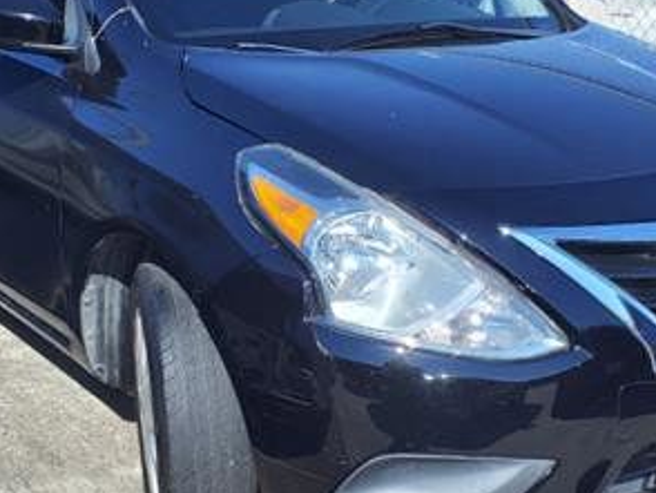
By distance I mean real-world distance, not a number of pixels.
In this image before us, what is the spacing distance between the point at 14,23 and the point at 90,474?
3.93ft

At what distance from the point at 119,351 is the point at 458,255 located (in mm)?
1120

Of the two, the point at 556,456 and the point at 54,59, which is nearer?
the point at 556,456

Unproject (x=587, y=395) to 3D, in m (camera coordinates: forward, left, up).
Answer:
(2.13, -0.47, -0.27)

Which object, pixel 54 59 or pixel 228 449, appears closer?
pixel 228 449

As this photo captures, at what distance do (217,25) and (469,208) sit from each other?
1.02 m

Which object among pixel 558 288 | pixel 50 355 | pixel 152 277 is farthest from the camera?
pixel 50 355

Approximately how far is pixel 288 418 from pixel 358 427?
16 centimetres

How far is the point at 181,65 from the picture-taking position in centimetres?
265

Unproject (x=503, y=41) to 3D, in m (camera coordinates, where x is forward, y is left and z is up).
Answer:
(3.14, -0.47, 0.55)

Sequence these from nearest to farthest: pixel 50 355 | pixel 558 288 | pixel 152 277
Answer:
pixel 558 288 → pixel 152 277 → pixel 50 355

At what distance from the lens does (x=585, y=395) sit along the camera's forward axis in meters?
2.12

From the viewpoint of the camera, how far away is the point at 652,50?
3.28 meters

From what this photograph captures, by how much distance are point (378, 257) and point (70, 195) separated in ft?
3.27

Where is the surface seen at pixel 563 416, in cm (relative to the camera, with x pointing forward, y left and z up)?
(212, -42, -31)

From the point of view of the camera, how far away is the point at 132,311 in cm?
276

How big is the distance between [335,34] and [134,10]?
1.68 feet

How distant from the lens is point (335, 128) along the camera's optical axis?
237 cm

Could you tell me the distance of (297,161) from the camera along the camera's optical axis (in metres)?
2.31

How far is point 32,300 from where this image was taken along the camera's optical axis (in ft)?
10.4

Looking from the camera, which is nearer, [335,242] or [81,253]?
[335,242]

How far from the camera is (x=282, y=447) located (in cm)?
228

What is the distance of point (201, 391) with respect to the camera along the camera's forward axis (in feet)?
8.01
